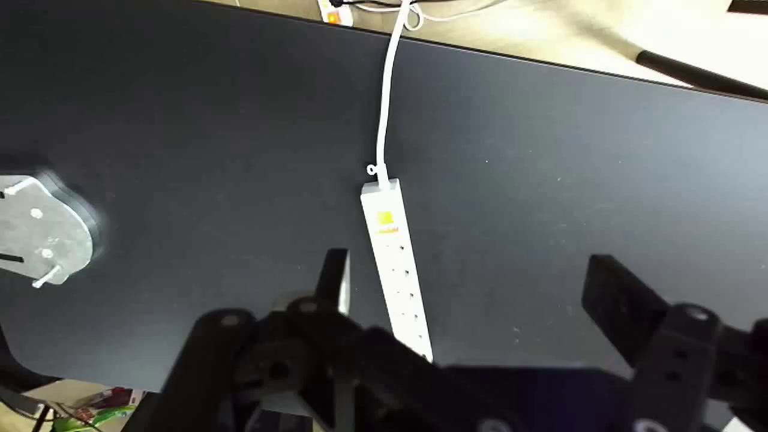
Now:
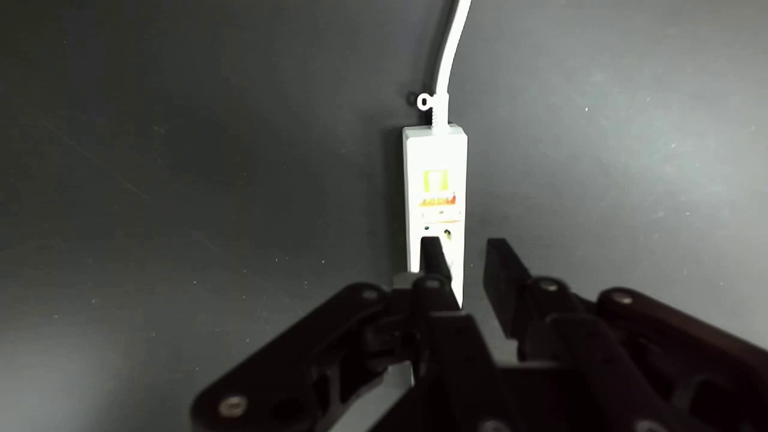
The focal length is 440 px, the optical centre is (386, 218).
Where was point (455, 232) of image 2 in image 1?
[406, 248]
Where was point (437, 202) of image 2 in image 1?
[388, 230]
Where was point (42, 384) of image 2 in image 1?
[171, 346]
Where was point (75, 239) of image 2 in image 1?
[181, 260]
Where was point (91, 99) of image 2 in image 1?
[182, 181]
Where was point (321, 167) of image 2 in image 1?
[318, 210]
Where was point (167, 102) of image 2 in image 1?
[223, 180]
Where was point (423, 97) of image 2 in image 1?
[370, 167]
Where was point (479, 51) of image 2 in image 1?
[405, 133]
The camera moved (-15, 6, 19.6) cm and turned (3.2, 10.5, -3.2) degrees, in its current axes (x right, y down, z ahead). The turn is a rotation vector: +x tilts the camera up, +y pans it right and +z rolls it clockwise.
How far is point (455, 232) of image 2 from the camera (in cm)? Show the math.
In image 1: (406, 248)
Lens distortion: small
Corrected for the turn = (406, 248) rotated by (-3.2, -10.5, 3.2) degrees = (322, 272)
Shift in x = 322 − 455 = -133 px
Pixels from centre = 322 − 386 = -64 px
Depth = (focal length × move right − pixels from centre × move ahead) ÷ shift = (440 × (-15) − (-64) × 19.6) ÷ (-133) = (-6600 − (-1254.4)) ÷ (-133) = -5345.6 ÷ (-133) = 40.2 cm
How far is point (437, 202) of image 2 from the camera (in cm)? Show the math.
In image 1: (388, 230)
Lens distortion: small
Corrected for the turn = (388, 230) rotated by (-3.2, -10.5, 3.2) degrees = (305, 253)
Shift in x = 305 − 437 = -132 px
Pixels from centre = 305 − 386 = -81 px
Depth = (focal length × move right − pixels from centre × move ahead) ÷ shift = (440 × (-15) − (-81) × 19.6) ÷ (-132) = (-6600 − (-1587.6)) ÷ (-132) = -5012.4 ÷ (-132) = 38.0 cm
